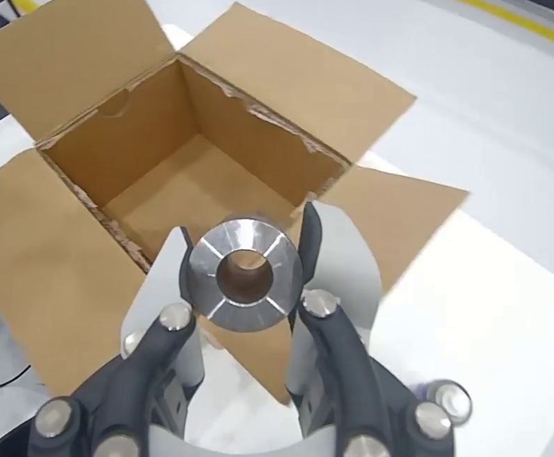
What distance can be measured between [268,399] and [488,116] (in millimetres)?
1516

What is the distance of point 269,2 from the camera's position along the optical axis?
5.957 feet

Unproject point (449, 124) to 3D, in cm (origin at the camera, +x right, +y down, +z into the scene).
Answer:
(70.8, -41.3, 140.6)

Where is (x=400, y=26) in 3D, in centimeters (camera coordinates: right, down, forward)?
(63.8, -102.5, 172.3)

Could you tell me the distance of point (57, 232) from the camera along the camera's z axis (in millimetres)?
320

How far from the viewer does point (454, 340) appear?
1.443 feet

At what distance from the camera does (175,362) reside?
0.277 ft

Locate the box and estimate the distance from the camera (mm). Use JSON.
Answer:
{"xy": [183, 181], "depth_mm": 539}

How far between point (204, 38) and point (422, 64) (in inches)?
57.01

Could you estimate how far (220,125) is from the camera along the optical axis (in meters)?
0.516

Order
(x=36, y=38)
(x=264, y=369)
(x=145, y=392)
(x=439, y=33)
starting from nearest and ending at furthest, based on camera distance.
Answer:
(x=145, y=392) < (x=264, y=369) < (x=36, y=38) < (x=439, y=33)

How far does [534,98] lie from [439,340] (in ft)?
5.154

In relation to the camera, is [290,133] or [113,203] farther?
[113,203]

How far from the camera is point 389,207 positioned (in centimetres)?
29.8

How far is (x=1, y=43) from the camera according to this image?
1.150 feet

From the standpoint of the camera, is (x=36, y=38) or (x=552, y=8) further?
(x=552, y=8)

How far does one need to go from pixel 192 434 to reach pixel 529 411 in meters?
0.395

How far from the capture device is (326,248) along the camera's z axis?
0.326 feet
